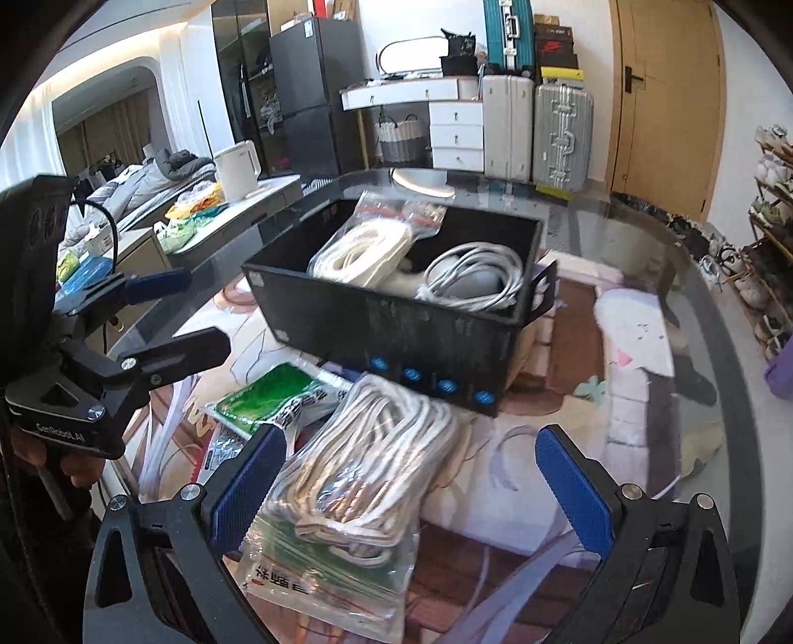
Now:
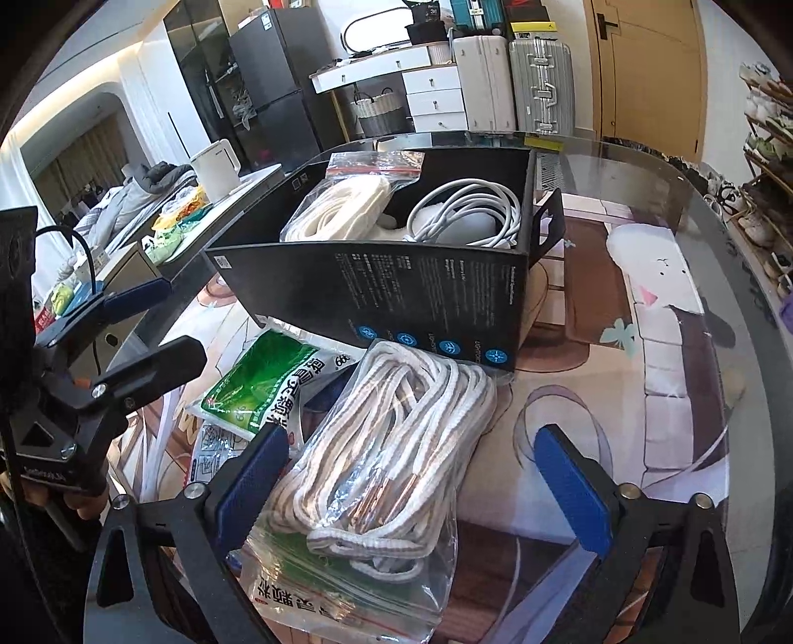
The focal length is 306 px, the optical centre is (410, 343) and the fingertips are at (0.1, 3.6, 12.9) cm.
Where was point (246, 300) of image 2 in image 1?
[271, 317]
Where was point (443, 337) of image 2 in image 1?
[444, 376]
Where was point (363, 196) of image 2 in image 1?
[388, 242]
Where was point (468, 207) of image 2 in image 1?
[478, 264]
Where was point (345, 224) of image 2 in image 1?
[370, 267]
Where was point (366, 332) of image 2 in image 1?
[377, 363]
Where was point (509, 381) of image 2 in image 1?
[490, 419]
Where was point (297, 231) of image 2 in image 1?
[325, 264]
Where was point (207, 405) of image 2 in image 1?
[220, 409]
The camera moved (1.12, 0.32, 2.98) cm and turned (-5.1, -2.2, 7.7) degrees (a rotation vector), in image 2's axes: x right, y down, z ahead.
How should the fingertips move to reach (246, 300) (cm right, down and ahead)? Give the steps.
In image 1: (271, 317)
Lens distortion: too large to triangulate
Estimated depth ≈ 18.5 cm
Right of the camera ≈ -11.2 cm
Down from the camera ≈ -2.9 cm
Offset = (right, down, depth) - fingertips = (-11.2, -2.9, 18.5) - (0.1, 3.6, 12.9) = (-11.3, -6.5, 5.6) cm
Between the fingers? no
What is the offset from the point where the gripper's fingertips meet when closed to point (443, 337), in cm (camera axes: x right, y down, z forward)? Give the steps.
In image 1: (444, 376)
Lens distortion: small
With the camera's turn undone = (444, 376) rotated by (5.1, 2.2, -7.7) degrees = (458, 343)
Disparity in x = 458 - 443 = 15 px
Pixels from centre = 458 - 410 = 48 px
Depth = (focal length * move right - pixels from centre * move ahead) / disparity = (306 * 1.12 - 48 * 2.98) / 15 = (342.72 - 143.04) / 15 = 199.68 / 15 = 13.3 cm
Right of the camera = (x - centre x) * depth / focal length = (443 - 410) * 13.3 / 306 = 1.4 cm
Down from the camera = (y - centre y) * depth / focal length = (337 - 343) * 13.3 / 306 = -0.3 cm
Offset = (right, down, depth) - fingertips = (1.4, -0.3, 13.3) - (0.1, 3.6, 12.9) = (1.3, -3.9, 0.4) cm
Between the fingers? no
